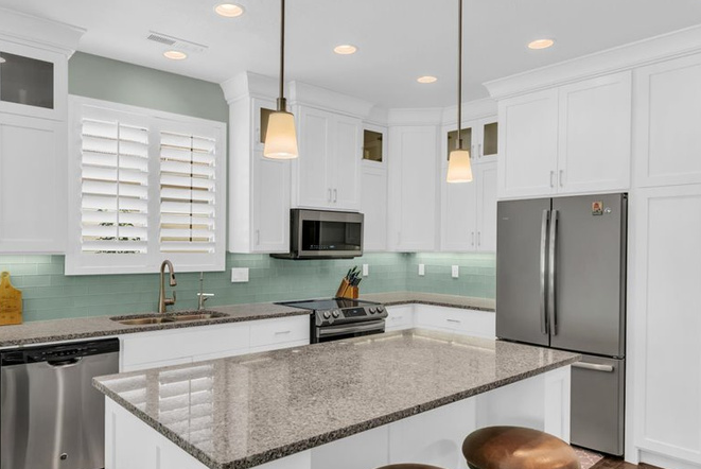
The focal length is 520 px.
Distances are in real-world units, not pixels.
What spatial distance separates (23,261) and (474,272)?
3.78 m

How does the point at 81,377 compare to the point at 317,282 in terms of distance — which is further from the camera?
the point at 317,282

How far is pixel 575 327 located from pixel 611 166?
111 cm

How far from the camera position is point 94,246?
341cm

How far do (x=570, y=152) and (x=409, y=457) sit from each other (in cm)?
260

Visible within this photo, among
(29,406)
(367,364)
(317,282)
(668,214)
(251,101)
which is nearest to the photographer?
(367,364)

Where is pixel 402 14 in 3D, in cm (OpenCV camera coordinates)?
(28, -121, 293)

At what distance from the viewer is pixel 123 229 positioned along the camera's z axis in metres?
3.52

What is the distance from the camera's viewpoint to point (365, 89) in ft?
14.5

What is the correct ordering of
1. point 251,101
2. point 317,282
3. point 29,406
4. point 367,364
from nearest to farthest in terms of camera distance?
point 367,364
point 29,406
point 251,101
point 317,282

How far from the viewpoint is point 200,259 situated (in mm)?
3963

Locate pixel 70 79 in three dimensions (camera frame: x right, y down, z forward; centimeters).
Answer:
(-186, -103, 342)

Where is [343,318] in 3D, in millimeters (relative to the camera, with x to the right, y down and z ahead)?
(-64, 660, 4084)

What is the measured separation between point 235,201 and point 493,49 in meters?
2.16

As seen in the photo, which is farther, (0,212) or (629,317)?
(629,317)

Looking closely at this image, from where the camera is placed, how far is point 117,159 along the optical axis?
3.51 meters

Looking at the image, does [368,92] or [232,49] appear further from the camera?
[368,92]

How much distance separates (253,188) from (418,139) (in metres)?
1.88

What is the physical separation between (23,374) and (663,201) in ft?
12.6

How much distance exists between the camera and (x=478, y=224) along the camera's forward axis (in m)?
4.81

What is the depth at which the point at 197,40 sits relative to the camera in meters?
3.27

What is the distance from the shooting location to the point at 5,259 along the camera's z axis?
312cm

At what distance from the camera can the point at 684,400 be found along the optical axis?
323 centimetres
